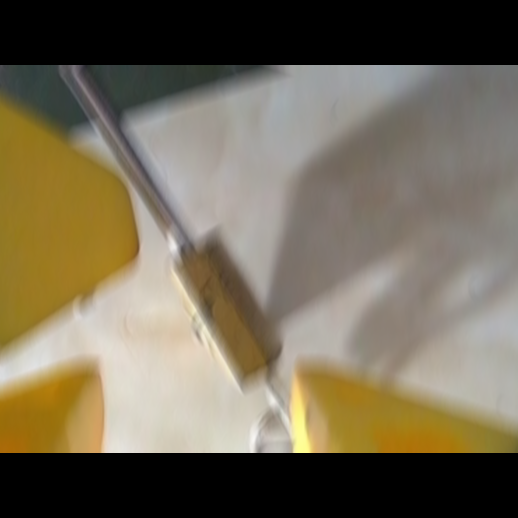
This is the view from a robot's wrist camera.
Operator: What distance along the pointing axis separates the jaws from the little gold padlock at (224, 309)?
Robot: 1 cm
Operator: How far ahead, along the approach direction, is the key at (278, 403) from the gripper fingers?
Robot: 2 cm
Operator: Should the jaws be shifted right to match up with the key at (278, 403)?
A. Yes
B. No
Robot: A
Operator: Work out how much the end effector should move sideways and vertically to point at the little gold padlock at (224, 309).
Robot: right by 0 cm, up by 1 cm
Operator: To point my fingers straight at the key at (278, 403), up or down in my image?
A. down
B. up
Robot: A
